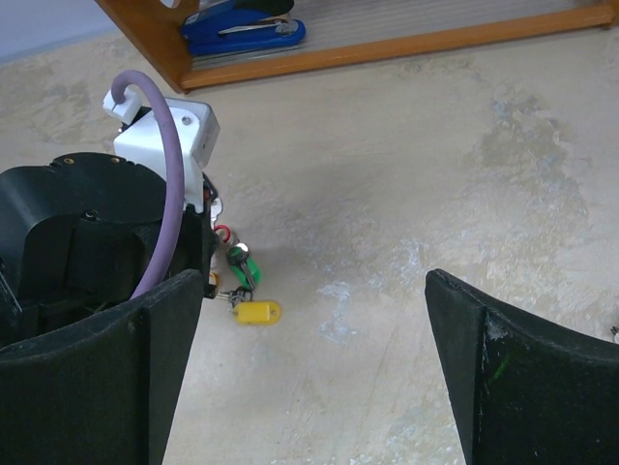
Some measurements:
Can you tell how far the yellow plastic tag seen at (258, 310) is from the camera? Looks like 37.7 cm.
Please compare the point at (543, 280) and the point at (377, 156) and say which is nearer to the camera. Pretty sure it's the point at (543, 280).
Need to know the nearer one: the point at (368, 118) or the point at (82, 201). The point at (82, 201) is closer to the camera.
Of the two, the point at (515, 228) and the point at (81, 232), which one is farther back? The point at (515, 228), it's more distant.
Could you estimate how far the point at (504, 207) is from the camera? Maybe 36.0 cm.
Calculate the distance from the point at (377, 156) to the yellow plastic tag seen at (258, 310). About 20.1 cm apart.
